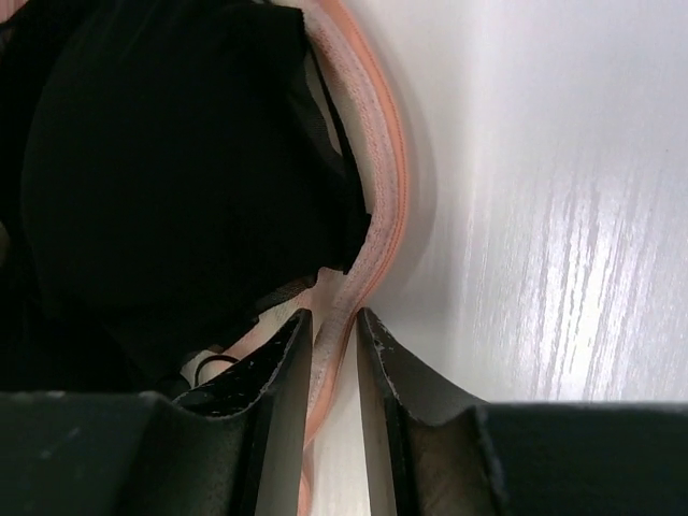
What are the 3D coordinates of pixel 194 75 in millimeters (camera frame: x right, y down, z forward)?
(-56, -62, 145)

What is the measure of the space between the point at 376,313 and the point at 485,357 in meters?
0.041

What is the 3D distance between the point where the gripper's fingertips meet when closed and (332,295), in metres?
0.008

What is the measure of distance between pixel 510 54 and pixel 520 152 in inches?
1.15

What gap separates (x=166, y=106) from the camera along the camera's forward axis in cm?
14.7

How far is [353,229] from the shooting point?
0.476 feet

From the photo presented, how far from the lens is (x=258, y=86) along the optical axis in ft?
0.470

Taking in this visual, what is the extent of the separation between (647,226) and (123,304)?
185 millimetres

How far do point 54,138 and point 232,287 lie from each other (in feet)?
0.290

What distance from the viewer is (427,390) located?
7.6 cm

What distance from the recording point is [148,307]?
15.9 centimetres

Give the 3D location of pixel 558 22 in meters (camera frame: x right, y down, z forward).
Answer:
(0.060, -0.067, 0.120)

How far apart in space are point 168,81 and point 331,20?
6.2cm

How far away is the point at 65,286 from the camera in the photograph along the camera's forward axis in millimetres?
159

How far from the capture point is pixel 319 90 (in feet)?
0.463

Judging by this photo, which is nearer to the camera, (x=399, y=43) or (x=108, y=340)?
(x=399, y=43)

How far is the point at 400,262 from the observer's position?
14.5cm

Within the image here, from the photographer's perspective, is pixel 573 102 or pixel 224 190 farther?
pixel 224 190

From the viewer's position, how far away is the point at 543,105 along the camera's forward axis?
4.92 inches

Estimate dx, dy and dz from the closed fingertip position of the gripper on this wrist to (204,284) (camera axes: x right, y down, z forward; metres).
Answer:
(-0.052, -0.008, 0.006)

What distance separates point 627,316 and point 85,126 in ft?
0.655

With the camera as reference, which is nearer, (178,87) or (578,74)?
(578,74)

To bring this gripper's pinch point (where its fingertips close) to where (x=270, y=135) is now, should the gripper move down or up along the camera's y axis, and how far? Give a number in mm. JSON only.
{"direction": "up", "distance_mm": 61}

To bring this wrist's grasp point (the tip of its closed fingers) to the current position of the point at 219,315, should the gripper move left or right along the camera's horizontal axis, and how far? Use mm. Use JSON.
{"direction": "left", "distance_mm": 48}

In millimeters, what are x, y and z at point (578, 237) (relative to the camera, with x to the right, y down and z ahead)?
(71, -5, 129)
